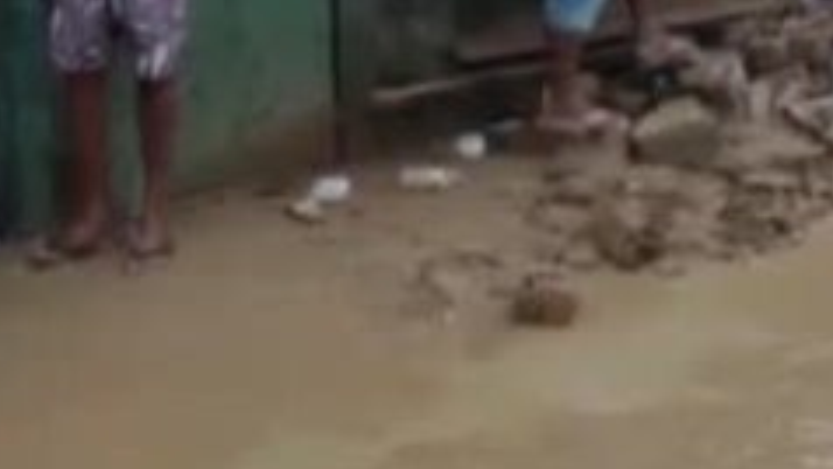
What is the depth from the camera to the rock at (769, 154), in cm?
783.2
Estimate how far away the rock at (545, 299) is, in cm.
623.0
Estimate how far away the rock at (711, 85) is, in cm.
843.0
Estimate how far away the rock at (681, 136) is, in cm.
787.1
